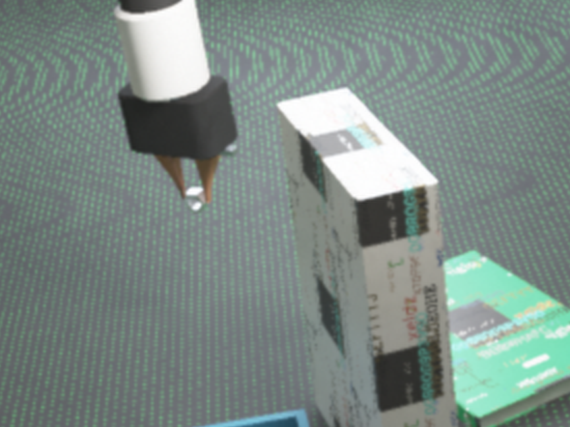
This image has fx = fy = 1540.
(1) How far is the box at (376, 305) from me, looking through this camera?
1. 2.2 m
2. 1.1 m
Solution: 2. 1.1 m
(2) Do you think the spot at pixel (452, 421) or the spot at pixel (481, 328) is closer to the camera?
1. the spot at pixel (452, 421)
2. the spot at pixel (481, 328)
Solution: 1. the spot at pixel (452, 421)
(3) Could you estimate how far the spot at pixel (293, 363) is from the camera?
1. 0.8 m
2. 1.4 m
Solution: 2. 1.4 m
